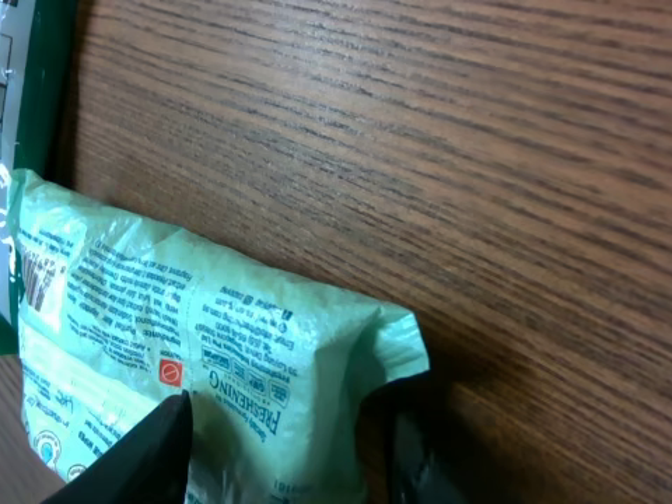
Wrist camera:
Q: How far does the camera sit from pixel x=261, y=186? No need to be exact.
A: 4 inches
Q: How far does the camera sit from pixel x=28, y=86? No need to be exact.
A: 5 inches
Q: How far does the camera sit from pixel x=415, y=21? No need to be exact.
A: 4 inches
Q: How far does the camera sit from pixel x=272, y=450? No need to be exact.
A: 3 inches
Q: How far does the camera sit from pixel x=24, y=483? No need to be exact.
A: 7 inches
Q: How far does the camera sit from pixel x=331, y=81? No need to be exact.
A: 4 inches
